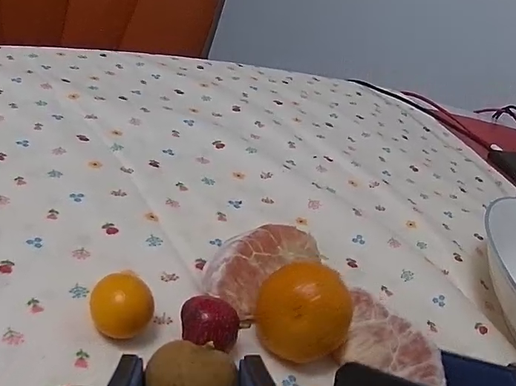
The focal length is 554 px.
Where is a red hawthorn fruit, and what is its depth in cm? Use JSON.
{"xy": [210, 321], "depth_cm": 19.7}
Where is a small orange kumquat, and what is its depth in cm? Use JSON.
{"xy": [121, 304], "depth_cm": 19.6}
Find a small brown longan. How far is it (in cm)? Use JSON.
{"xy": [191, 382], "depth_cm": 14.6}
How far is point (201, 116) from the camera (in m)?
0.39
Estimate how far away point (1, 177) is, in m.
0.27
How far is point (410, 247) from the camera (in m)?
0.31
